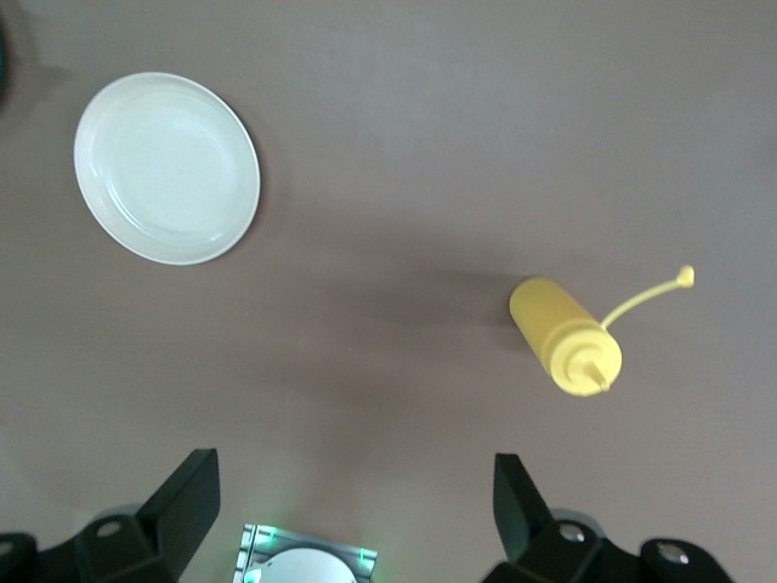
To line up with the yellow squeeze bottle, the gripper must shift right.
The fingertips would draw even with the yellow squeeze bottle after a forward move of 224mm.
